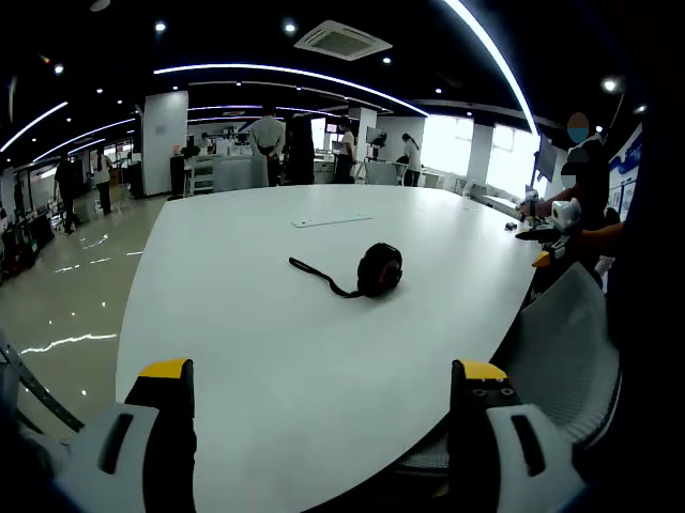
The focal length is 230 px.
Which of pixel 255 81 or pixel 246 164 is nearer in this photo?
pixel 246 164

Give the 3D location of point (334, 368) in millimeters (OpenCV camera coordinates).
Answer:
(2, 133, 247)

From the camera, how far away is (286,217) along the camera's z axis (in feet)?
2.31

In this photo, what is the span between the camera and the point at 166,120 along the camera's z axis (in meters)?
3.31

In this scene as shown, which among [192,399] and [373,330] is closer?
[192,399]

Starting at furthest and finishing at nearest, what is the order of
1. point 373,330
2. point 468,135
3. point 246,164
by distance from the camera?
point 468,135 → point 246,164 → point 373,330

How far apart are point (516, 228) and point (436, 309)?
1.19 metres

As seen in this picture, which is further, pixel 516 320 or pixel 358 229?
pixel 358 229

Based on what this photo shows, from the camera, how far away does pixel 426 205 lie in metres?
1.08

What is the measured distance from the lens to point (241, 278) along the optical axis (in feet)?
1.28

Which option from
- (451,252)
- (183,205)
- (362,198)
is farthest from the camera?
(362,198)

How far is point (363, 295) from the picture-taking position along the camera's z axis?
383mm

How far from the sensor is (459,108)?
4.67 m

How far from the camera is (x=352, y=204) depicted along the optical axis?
0.91 m

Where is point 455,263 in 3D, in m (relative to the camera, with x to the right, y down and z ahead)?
(0.318, 0.017, 0.526)

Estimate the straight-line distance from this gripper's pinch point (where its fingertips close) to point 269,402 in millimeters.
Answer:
143

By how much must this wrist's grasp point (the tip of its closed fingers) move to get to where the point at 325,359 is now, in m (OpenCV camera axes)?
(-0.012, 0.068, 0.143)

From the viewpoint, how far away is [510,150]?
3.87 meters

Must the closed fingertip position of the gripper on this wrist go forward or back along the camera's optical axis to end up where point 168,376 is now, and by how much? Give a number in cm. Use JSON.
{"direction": "back", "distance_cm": 4.1}

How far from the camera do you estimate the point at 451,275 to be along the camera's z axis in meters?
0.47

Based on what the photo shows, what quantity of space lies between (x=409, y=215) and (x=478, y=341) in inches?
25.94

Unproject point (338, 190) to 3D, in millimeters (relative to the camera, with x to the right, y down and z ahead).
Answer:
(30, -347, 1148)

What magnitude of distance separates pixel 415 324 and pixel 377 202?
2.489ft

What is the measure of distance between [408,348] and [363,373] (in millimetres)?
78

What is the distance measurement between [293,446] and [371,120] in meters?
8.04

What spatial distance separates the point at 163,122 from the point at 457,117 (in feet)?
25.09

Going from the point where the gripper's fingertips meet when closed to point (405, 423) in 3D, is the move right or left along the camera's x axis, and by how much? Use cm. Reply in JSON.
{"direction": "right", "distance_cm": 7.3}
